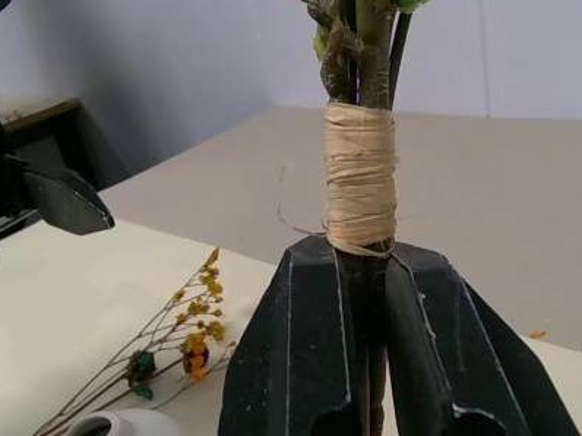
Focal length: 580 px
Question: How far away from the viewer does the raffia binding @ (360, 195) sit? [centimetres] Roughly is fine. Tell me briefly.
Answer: In this image, the depth of the raffia binding @ (360, 195) is roughly 9 cm.

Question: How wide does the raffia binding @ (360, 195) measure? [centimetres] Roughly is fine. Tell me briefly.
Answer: A grasp on the raffia binding @ (360, 195) requires a jaw opening of about 1 cm.

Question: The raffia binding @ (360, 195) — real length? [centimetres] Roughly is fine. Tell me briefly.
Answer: Taking its longest dimension, the raffia binding @ (360, 195) measures about 2 cm.

